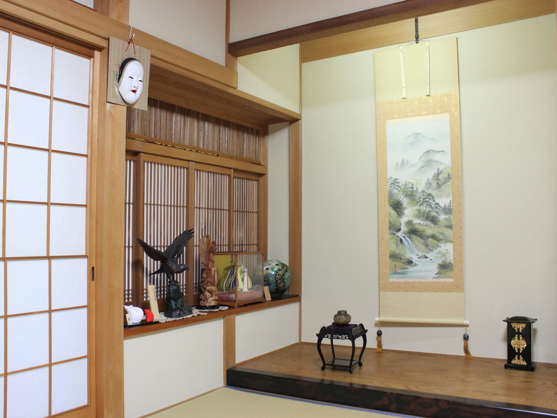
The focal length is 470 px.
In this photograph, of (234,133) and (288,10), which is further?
(234,133)

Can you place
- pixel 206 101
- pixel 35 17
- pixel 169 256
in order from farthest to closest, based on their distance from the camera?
pixel 206 101, pixel 169 256, pixel 35 17

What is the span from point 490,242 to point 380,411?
1.97 meters

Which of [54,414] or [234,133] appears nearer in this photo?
[54,414]

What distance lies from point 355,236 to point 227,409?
2.27 metres

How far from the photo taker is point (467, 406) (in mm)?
3053

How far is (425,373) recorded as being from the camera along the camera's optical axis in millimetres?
3775

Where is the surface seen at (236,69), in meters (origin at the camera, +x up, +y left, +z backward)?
(1.28, 0.39, -4.27)

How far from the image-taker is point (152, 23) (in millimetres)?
3443

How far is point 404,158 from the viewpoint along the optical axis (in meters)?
4.71

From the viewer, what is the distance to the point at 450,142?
4.52 meters

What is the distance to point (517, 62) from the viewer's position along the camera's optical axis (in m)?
4.30

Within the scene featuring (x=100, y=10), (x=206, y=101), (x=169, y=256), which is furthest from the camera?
(x=206, y=101)

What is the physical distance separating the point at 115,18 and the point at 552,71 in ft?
12.1

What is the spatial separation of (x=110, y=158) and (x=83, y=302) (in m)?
0.94

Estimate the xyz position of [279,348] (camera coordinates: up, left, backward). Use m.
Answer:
(-1.44, -0.01, -4.78)

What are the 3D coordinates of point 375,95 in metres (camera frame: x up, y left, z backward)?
(1.20, -1.02, -4.93)

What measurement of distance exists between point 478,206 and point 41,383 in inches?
151

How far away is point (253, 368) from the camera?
13.1 ft

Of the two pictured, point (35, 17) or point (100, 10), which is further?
point (100, 10)

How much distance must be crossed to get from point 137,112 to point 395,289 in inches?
117

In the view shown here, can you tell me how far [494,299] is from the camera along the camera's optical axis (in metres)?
4.29

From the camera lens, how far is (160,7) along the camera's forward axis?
3.51m
